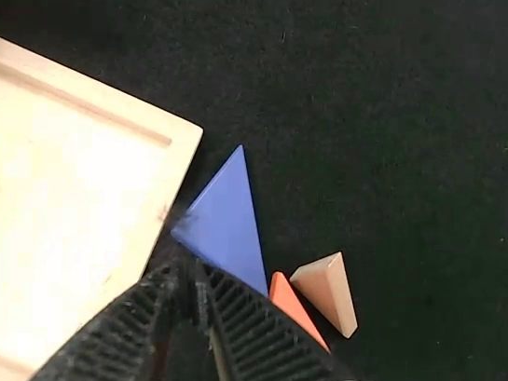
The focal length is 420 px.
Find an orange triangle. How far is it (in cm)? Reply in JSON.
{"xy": [283, 297], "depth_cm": 16.4}
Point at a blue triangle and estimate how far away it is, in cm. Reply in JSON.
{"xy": [217, 229], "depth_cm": 16.6}
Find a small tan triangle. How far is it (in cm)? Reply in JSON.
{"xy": [321, 278], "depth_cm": 15.2}
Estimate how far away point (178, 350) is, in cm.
16.3
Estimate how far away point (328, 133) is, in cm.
19.7
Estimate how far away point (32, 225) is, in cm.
16.3
